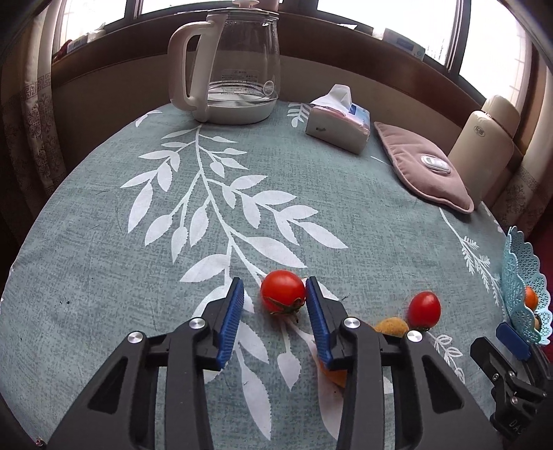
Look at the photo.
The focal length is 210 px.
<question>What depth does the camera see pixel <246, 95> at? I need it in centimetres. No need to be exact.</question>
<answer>28 centimeters</answer>
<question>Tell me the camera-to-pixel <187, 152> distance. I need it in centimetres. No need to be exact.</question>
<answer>21 centimeters</answer>
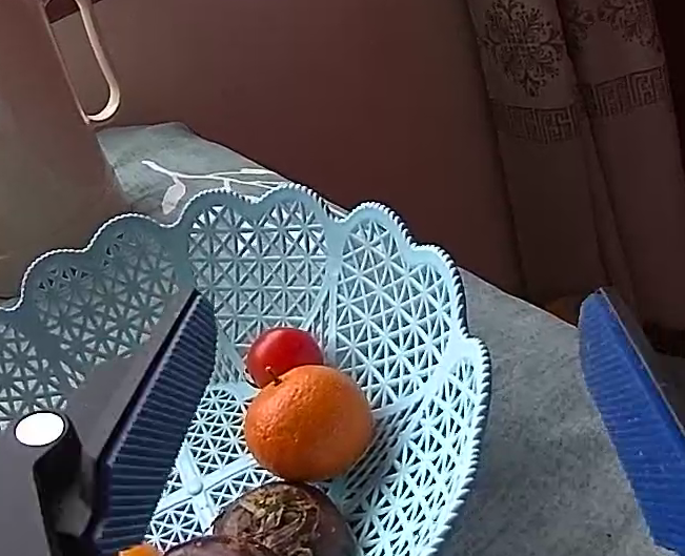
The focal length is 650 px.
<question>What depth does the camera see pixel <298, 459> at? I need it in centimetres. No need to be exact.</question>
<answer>19 centimeters</answer>
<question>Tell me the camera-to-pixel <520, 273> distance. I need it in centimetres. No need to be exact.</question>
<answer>109 centimeters</answer>
